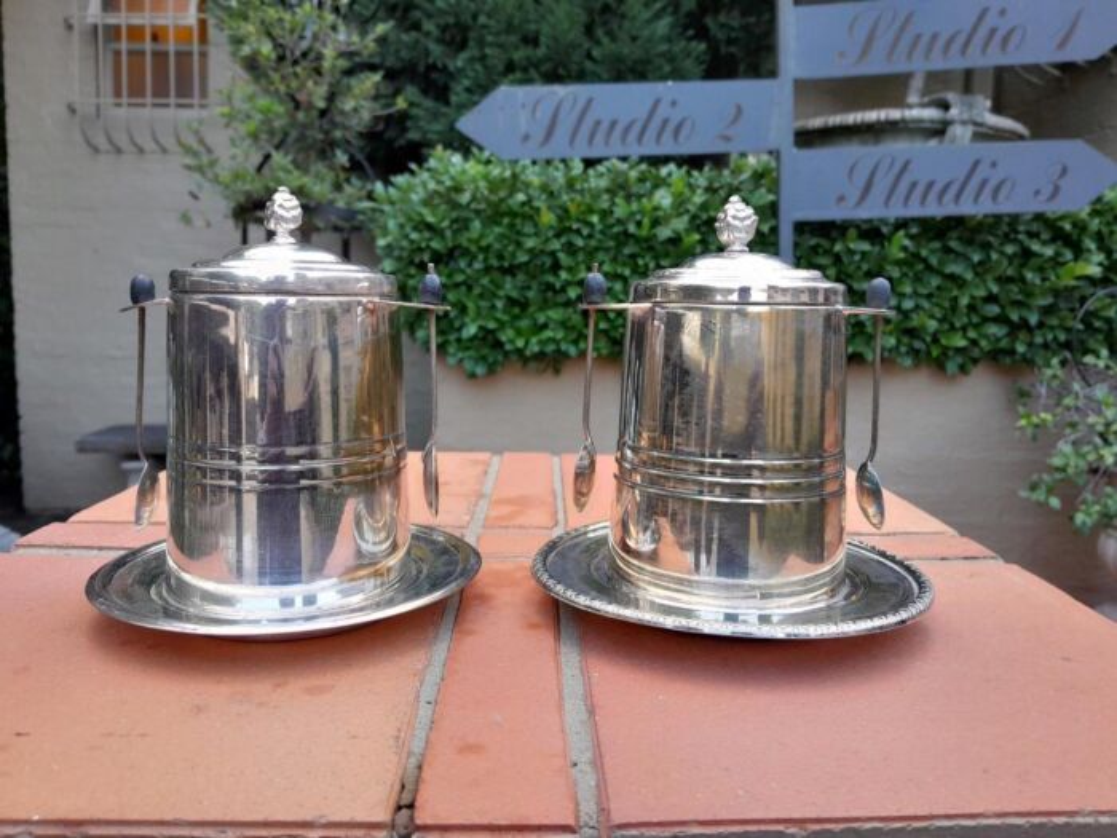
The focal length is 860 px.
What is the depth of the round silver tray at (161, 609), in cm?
79.8
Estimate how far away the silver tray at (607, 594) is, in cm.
82.9
